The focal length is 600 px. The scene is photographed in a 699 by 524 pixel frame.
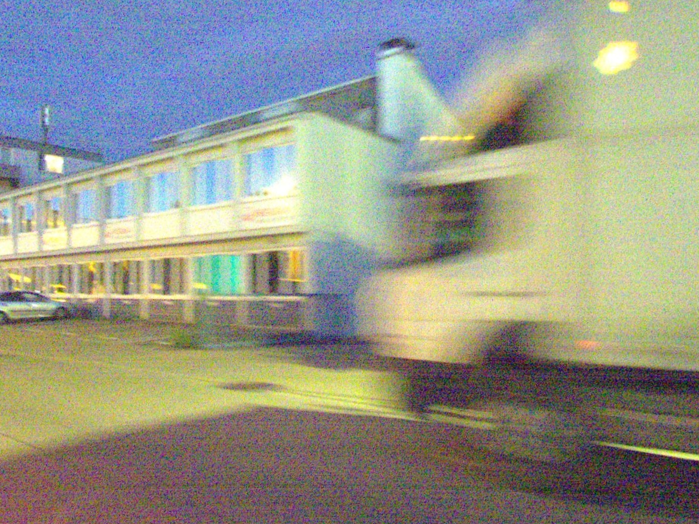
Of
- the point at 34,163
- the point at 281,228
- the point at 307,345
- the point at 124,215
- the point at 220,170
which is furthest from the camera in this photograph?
the point at 34,163

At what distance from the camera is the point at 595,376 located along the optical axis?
5.14 metres

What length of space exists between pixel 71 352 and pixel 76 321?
1199 centimetres

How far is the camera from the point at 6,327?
24570 mm

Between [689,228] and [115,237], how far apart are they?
24.6 meters

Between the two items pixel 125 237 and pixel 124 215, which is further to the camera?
pixel 124 215

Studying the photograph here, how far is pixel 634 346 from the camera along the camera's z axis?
4195 mm

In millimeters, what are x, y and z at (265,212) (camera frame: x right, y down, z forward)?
(-2865, -1617, 19855)

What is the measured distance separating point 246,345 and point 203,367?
3.15 m

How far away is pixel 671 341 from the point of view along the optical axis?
3.98 meters

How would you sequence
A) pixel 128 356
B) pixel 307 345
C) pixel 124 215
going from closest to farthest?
1. pixel 128 356
2. pixel 307 345
3. pixel 124 215

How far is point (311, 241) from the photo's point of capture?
62.0ft

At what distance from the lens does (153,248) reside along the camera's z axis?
2341 centimetres

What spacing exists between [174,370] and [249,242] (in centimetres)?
807

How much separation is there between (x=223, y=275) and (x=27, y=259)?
15.4m

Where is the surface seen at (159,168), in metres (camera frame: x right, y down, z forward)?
(-7.67, -3.69, 23.36)

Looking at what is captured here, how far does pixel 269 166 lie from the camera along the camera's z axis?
22.3m

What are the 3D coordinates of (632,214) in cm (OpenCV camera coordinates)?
(286, -47, 650)

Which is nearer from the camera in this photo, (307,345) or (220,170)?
(307,345)

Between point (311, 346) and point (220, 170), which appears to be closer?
point (311, 346)

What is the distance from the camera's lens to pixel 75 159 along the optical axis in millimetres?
48610

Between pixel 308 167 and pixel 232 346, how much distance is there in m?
6.17

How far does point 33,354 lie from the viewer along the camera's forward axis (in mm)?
16734
